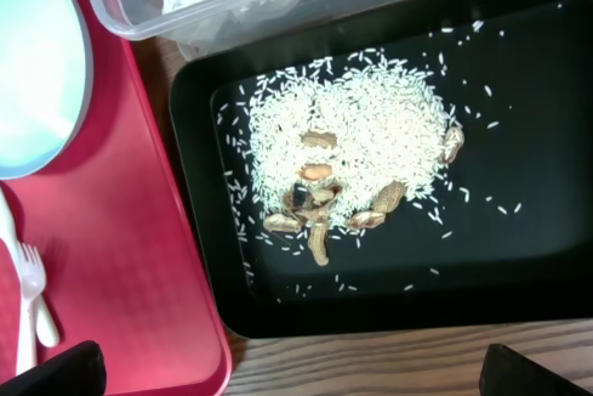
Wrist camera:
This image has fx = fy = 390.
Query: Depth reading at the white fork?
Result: From the look of it, the white fork is 34.6cm from the camera.
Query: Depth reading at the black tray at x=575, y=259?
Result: From the look of it, the black tray is 24.7cm from the camera.
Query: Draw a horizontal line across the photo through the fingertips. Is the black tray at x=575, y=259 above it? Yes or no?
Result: Yes.
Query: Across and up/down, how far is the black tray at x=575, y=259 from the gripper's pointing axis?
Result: In the gripper's own frame, pointing the fingers straight at the black tray at x=575, y=259 calls for a shift of 17.9cm to the right and 5.5cm down.
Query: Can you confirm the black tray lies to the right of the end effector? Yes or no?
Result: Yes
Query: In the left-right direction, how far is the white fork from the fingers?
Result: The side-to-side move that centers the gripper on the white fork is 23.1cm to the left.
